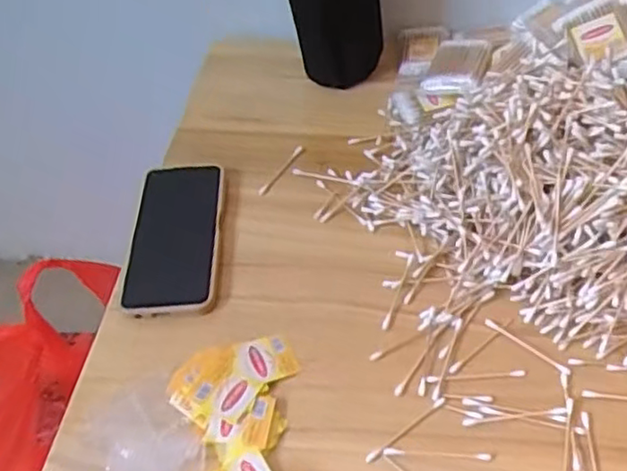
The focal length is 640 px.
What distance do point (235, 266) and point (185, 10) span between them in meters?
1.209

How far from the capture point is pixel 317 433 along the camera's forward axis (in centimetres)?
45.3

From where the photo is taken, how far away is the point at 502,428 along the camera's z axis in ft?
1.461

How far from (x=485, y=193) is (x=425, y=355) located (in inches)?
5.69

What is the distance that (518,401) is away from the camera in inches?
17.98

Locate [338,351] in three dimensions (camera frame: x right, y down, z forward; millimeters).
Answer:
(19, 89, 496)

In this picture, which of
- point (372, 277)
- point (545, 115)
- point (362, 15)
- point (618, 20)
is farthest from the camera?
point (362, 15)

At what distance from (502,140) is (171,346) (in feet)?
0.995

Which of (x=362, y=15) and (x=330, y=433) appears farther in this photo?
(x=362, y=15)

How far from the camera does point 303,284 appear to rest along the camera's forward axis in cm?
54.2

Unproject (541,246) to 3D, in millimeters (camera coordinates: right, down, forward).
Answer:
(176, 8, 495)

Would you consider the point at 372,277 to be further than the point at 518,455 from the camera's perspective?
Yes

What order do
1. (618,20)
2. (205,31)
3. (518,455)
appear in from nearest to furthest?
1. (518,455)
2. (618,20)
3. (205,31)

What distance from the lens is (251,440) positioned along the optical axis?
447 millimetres

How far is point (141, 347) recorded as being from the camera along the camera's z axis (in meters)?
0.508

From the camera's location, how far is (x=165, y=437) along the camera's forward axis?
1.488 ft

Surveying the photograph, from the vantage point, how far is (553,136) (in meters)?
0.509

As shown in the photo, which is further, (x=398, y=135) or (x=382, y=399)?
(x=398, y=135)

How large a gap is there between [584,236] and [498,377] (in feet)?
0.412

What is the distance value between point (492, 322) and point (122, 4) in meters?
1.207

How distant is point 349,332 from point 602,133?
254mm

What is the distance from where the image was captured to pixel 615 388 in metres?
0.459

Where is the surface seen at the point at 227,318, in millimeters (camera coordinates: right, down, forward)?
(-69, 67, 523)
